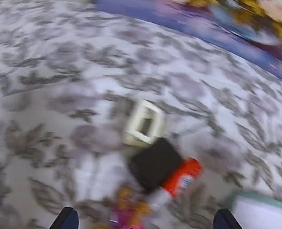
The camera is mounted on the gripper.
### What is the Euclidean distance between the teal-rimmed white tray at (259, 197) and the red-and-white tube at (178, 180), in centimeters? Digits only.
10.6

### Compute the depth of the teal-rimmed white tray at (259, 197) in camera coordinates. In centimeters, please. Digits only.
20.5

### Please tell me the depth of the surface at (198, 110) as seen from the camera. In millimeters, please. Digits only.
293

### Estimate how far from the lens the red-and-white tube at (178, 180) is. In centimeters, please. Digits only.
20.8

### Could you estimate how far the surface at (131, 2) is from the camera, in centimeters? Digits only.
38.7

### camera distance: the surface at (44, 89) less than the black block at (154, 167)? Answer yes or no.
no

